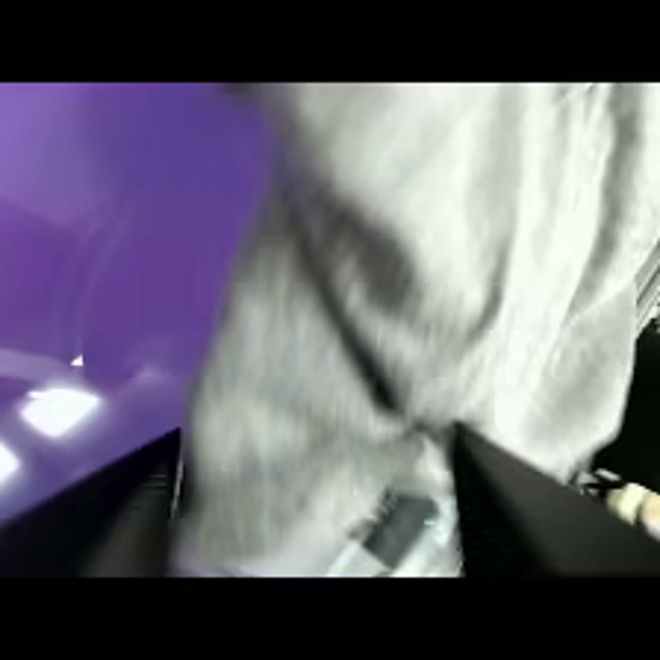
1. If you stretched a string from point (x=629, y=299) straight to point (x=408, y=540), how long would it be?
Close to 10.4 inches.
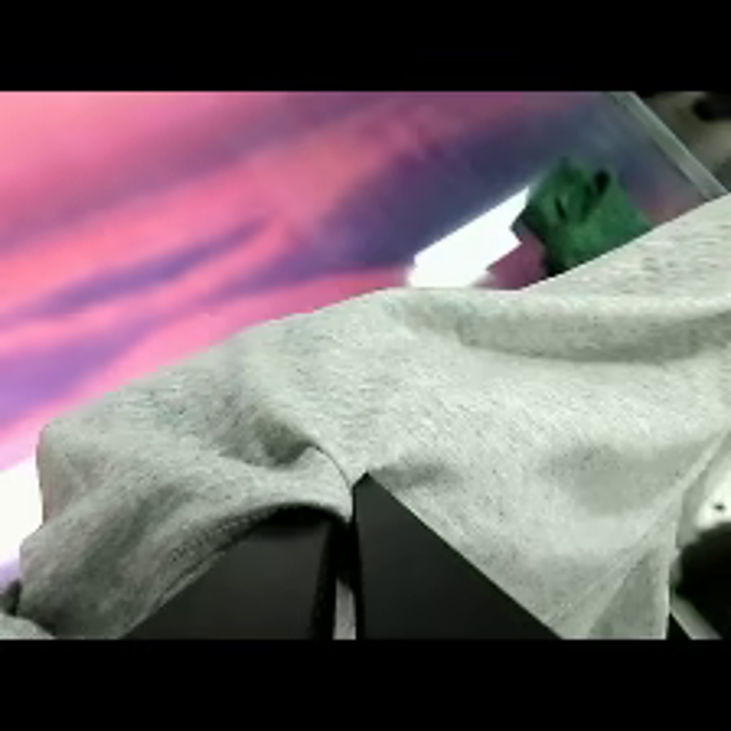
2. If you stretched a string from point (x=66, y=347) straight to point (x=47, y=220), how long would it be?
Close to 4.4 inches.
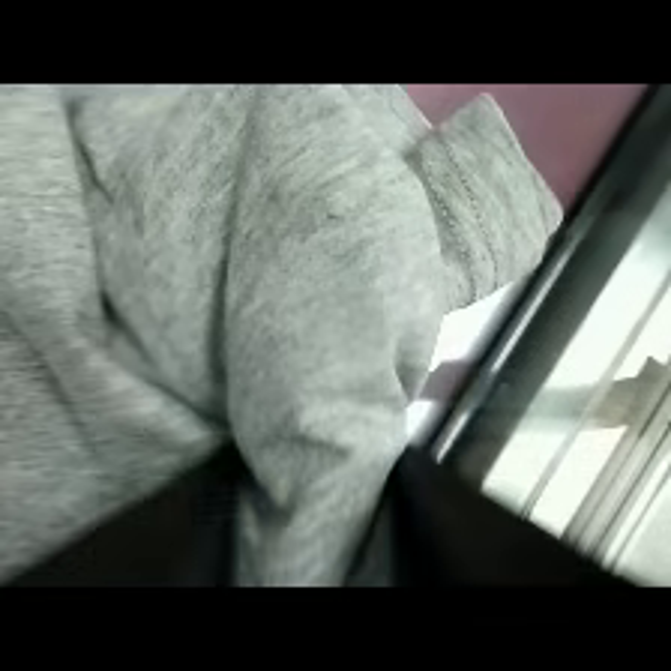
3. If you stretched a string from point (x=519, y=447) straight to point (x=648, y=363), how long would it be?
Close to 3.8 inches.
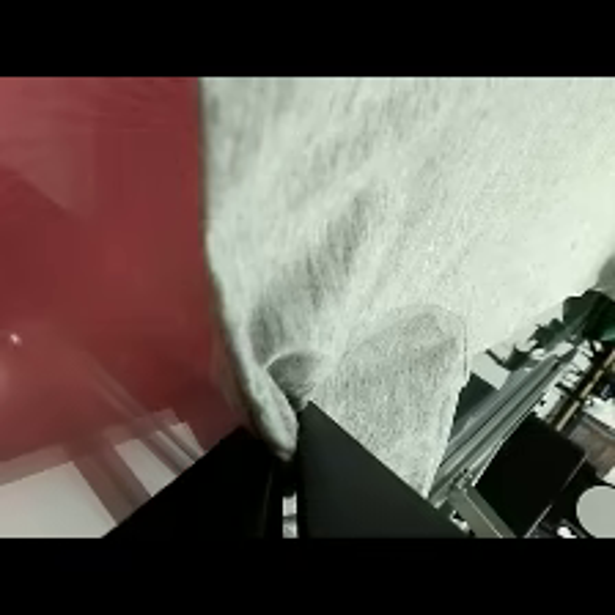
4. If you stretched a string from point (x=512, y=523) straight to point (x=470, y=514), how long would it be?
Close to 6.8 inches.
